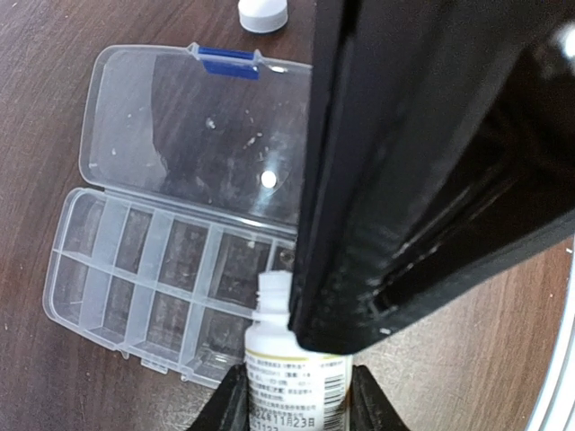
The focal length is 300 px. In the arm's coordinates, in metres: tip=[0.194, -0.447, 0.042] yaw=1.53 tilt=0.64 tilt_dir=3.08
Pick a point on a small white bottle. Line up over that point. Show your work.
Small white bottle: at (298, 385)
Going straight down, the gripper lands at: (298, 381)
Offset right in the picture ≈ -0.001 m
Offset up in the picture ≈ 0.006 m
Picture right, in the arm's axes = (cos(yaw), sin(yaw)) = (cos(1.53), sin(1.53)) = (0.041, 0.999)
Picture up, in the arm's axes = (-sin(yaw), cos(yaw)) = (-0.999, 0.041)
Move = offset right * picture right + offset up * picture up = -0.001 * (0.041, 0.999) + 0.006 * (-0.999, 0.041) = (-0.006, -0.001) m
New position = tip + move = (0.194, -0.447) + (-0.006, -0.001) = (0.188, -0.448) m
Distance to move = sqrt((-0.006)^2 + (-0.001)^2) = 0.006 m
Lined up before the move (within 0.02 m)? 0.006 < 0.02, so yes
